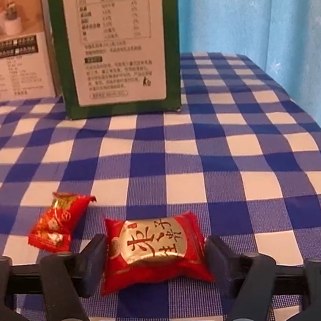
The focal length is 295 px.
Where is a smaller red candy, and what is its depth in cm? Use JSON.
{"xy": [59, 221], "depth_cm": 17.6}
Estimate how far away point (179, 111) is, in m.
0.310
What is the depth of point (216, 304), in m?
0.142
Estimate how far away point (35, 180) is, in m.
0.228
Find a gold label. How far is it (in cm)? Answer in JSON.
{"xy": [153, 248], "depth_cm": 12.8}
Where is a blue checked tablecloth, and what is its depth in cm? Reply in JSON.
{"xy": [236, 151], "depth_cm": 24.5}
